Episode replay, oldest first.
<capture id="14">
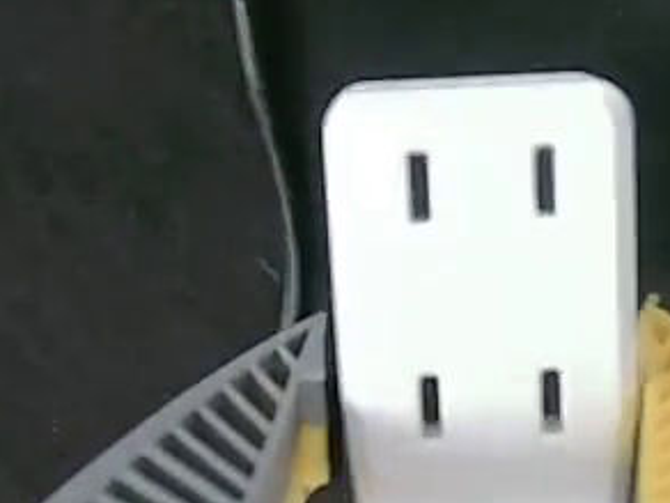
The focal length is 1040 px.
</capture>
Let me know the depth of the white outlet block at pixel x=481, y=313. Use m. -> roughly 0.110 m
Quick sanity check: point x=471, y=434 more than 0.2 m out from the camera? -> nope
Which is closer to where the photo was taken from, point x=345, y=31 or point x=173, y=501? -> point x=173, y=501
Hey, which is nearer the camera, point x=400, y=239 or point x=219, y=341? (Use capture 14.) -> point x=400, y=239
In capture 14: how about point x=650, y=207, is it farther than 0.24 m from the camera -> nope
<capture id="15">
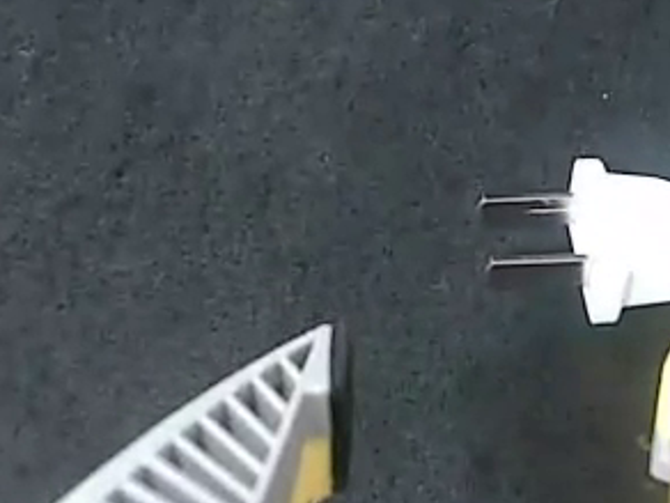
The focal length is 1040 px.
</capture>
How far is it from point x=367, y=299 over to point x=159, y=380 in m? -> roughly 0.037 m
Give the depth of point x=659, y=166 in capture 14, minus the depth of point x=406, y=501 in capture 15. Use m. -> -0.025 m
